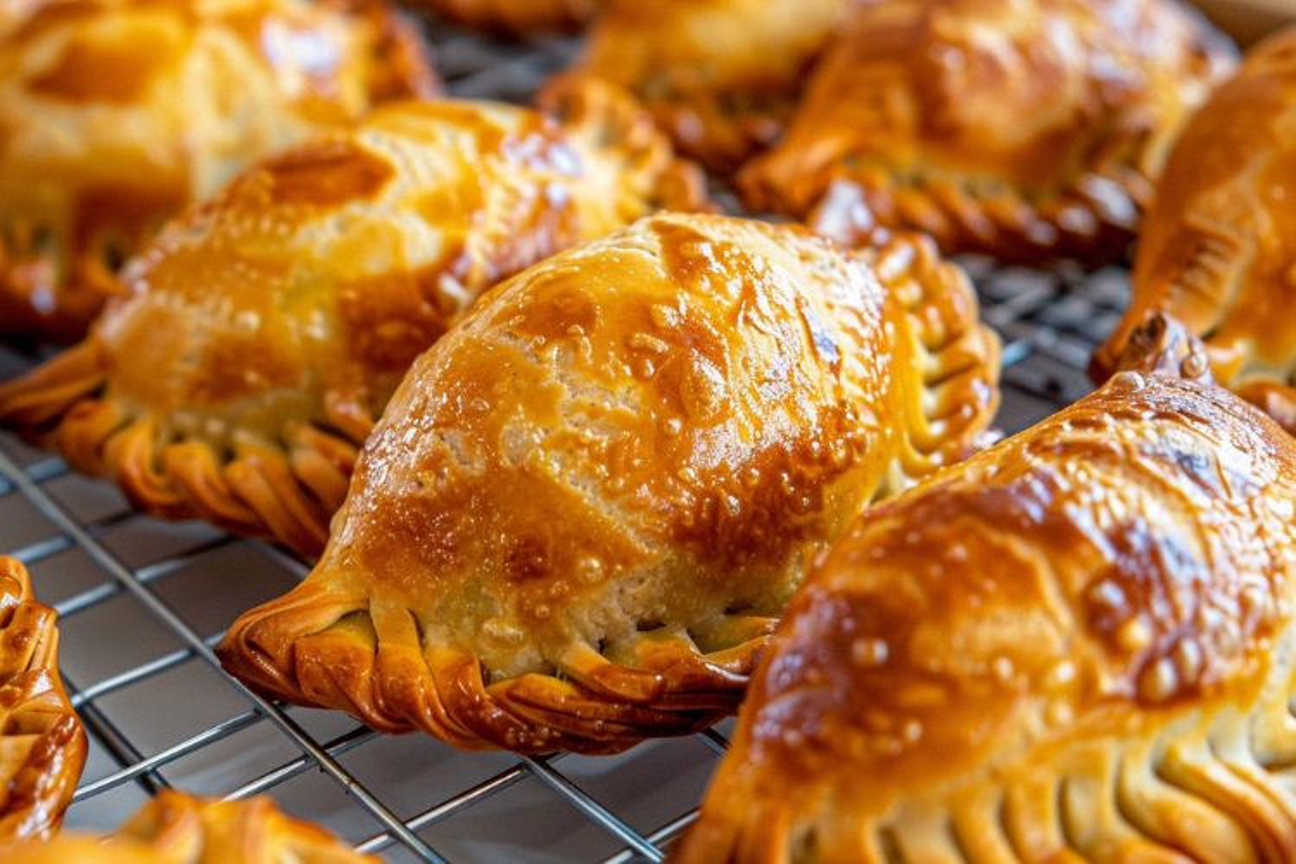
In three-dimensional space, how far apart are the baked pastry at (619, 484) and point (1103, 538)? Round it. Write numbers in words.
Seven centimetres
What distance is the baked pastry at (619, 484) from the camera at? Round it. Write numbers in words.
Thirty-four centimetres
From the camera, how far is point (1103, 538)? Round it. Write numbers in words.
Thirty-one centimetres
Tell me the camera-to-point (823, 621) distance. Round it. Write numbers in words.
Thirty-one centimetres
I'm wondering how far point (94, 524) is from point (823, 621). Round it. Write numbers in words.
Seventeen centimetres
